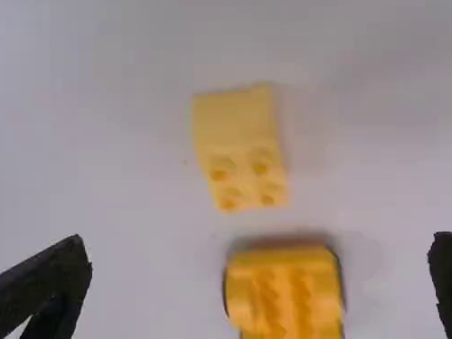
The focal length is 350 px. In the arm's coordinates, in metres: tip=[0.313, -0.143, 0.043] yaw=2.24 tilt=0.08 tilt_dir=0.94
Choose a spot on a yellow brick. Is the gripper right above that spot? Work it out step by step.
Yellow brick: at (238, 145)
Spot straight below the gripper: (257, 149)
Gap right in the image ≈ -0.007 m
Gap up in the image ≈ 0.002 m
Image right, in the arm's axes = (cos(yaw), sin(yaw)) = (cos(2.24), sin(2.24)) = (-0.620, 0.784)
Image up, in the arm's axes = (-sin(yaw), cos(yaw)) = (-0.784, -0.620)
Move = gap right * image right + gap up * image up = -0.007 * (-0.620, 0.784) + 0.002 * (-0.784, -0.620) = (0.003, -0.007) m
New position = tip + move = (0.313, -0.143) + (0.003, -0.007) = (0.316, -0.150) m
Distance to move = sqrt(0.003^2 + (-0.007)^2) = 0.008 m
Lined up (within 0.02 m)? 0.008 < 0.02, so yes
